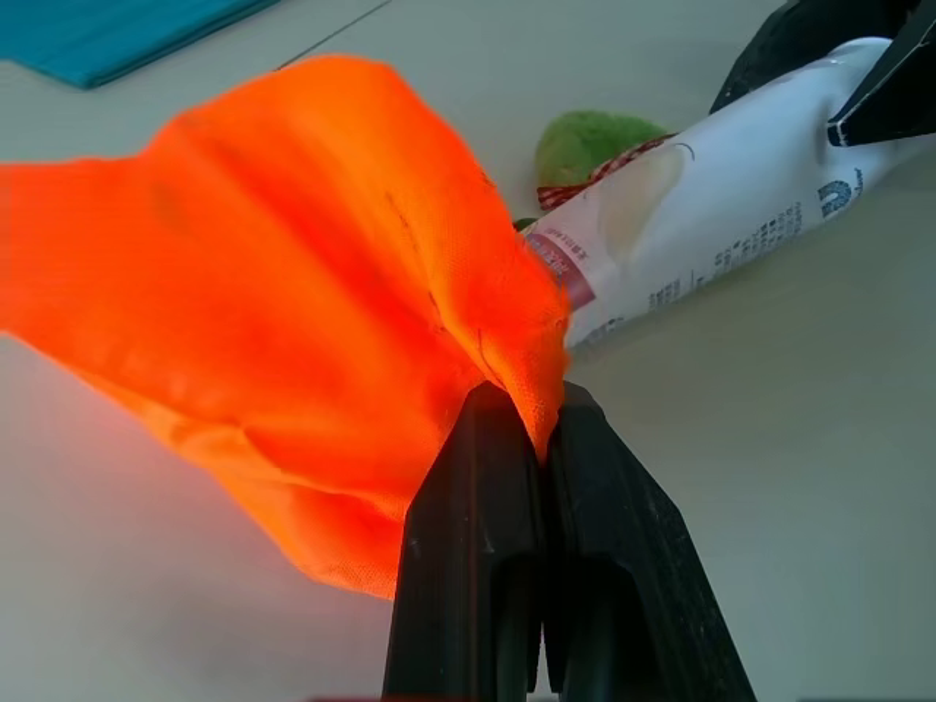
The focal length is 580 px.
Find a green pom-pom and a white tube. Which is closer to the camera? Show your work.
Green pom-pom: at (579, 139), depth ≈ 20.1 cm
White tube: at (755, 176), depth ≈ 14.2 cm
Depths: 14.2 < 20.1
Answer: white tube
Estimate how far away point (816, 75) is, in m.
0.140
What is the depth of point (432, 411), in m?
0.110
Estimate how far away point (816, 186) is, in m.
0.146
